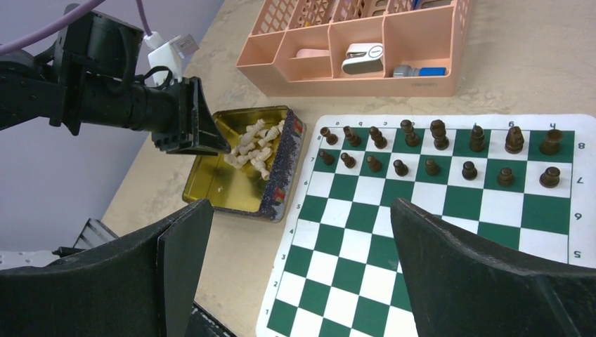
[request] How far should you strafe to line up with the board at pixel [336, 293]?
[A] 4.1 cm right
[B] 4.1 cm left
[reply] A
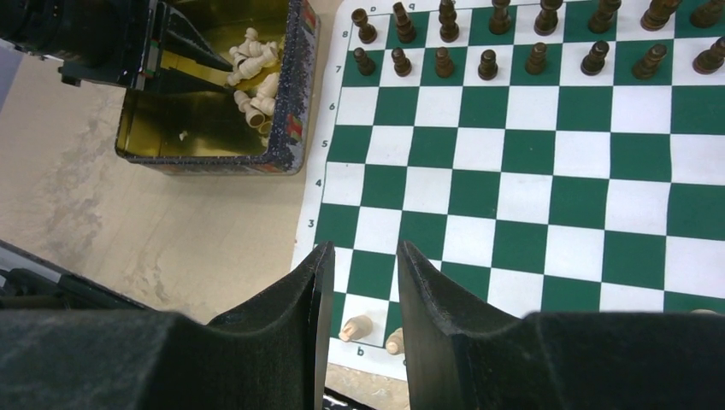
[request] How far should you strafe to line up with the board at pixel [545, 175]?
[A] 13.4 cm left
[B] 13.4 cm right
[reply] B
